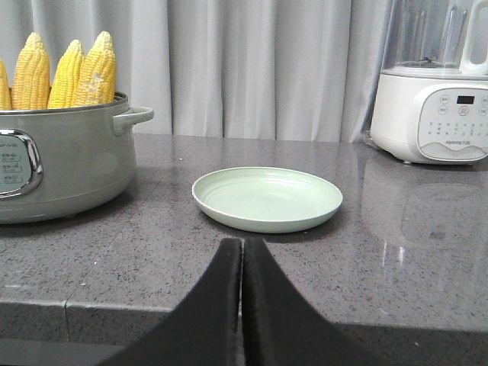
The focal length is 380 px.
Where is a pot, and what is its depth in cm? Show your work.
Position in the image: (69, 158)
Edges: (67, 108), (83, 210)
Span in the image = √((83 - 67)² + (210 - 108)²) = 103 px
Actual span ≈ 11.8 cm
Depth = focal length × actual span / span in the image = 380 × 11.8 / 103 = 43.5 cm
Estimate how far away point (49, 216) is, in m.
0.420
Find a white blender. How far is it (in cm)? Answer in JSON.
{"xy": [431, 104], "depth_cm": 66.0}
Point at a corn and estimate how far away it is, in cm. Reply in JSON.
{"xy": [31, 79], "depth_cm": 52.9}
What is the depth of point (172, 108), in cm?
90.0
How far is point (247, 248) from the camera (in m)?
0.108
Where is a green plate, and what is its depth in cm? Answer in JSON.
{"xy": [252, 198], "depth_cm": 51.5}
